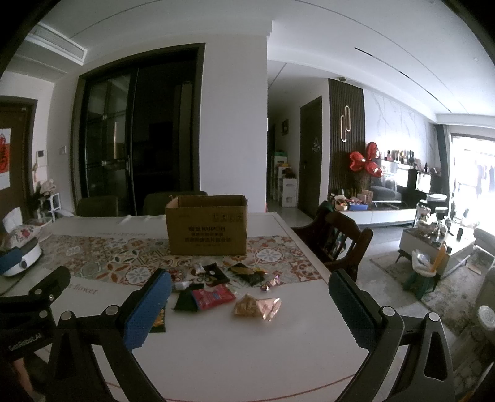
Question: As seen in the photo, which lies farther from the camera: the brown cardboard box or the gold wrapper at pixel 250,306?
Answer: the brown cardboard box

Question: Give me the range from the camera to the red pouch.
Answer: ~35.0 cm

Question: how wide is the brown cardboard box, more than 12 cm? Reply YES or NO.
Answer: YES

